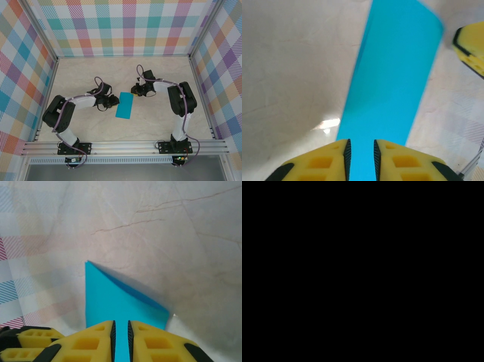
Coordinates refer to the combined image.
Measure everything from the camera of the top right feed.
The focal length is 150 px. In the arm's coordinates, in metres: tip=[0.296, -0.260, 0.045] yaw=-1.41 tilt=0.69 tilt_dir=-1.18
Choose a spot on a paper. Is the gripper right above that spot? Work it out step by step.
Paper: pixel (393, 75)
Going straight down, the gripper lands at: (339, 128)
Offset right in the picture: about 0.056 m
Offset up in the picture: about 0.034 m
Picture right, in the arm's axes = (cos(yaw), sin(yaw)) = (cos(-1.41), sin(-1.41)) = (0.160, -0.987)
Picture up, in the arm's axes = (-sin(yaw), cos(yaw)) = (0.987, 0.160)
Move = offset right * picture right + offset up * picture up = 0.056 * (0.160, -0.987) + 0.034 * (0.987, 0.160) = (0.043, -0.050) m
New position = tip + move = (0.296, -0.260) + (0.043, -0.050) = (0.339, -0.310) m
Distance to move = sqrt(0.043^2 + (-0.050)^2) = 0.066 m
Lined up (within 0.02 m)? 0.066 >= 0.02, so no
